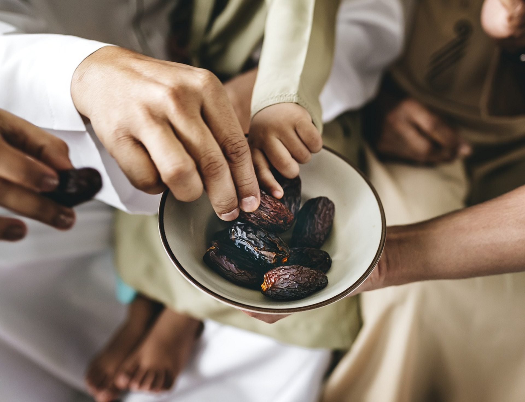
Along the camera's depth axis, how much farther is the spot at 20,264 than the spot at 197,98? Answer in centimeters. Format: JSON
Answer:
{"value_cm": 18.4}
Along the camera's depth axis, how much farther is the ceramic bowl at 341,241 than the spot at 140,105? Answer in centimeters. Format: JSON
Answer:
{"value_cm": 6.2}
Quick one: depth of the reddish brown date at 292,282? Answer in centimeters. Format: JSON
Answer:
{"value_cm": 31.2}
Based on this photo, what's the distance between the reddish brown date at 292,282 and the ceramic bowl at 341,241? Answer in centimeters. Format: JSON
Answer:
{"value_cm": 5.5}
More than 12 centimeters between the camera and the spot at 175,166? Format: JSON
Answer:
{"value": true}
